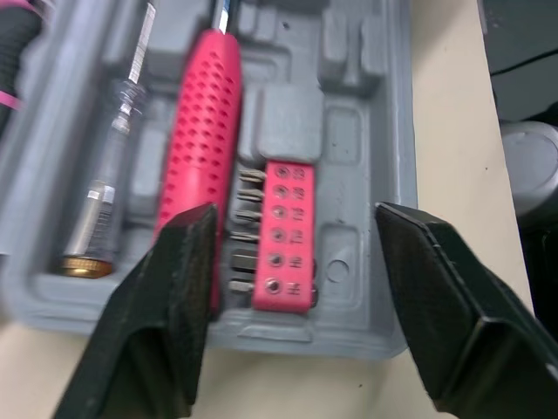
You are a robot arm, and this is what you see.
Quick one: depth of the pink bit holder at (284, 236)? Give it in metres. Leave out the unit.
=> 0.103
Quick one: depth of the hammer handle at (201, 147)? Give it in metres. Leave out the unit.
=> 0.114
Quick one: depth of the surface at (103, 248)? Give it in metres. Leave out the unit.
=> 0.108
Quick one: depth of the screwdriver at (114, 188)? Give it in metres. Leave out the unit.
=> 0.114
